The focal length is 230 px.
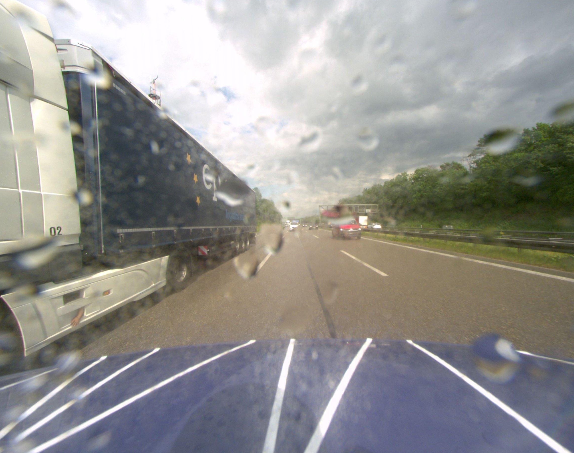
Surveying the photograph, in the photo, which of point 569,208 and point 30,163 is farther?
point 569,208

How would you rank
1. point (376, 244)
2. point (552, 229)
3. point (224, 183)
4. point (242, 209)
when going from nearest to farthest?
point (224, 183)
point (242, 209)
point (376, 244)
point (552, 229)

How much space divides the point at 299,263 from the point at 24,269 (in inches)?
301

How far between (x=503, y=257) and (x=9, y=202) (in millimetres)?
12093

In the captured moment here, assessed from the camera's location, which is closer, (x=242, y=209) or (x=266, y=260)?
(x=266, y=260)

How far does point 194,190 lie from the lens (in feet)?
21.6

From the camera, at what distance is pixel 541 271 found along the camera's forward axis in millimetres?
6399

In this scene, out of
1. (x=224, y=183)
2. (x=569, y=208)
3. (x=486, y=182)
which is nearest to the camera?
(x=224, y=183)

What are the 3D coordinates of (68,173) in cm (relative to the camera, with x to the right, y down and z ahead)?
(-263, -64, 281)

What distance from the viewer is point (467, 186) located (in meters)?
45.0

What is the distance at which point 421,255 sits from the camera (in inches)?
405

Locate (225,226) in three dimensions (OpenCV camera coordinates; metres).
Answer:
(-2.43, -0.01, 9.07)

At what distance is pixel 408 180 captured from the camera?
2918 inches

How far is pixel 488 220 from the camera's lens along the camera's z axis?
38.7 meters

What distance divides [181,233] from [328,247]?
10.8 metres

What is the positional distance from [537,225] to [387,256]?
1364 inches

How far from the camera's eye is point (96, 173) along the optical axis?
10.5ft

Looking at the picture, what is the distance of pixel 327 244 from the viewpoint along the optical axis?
1678cm

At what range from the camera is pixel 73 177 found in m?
2.90

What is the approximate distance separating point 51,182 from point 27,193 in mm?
267

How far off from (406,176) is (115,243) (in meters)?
77.3

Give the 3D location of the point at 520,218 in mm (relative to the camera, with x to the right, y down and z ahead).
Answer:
(36149, -1303, 33972)

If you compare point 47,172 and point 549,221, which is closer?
point 47,172
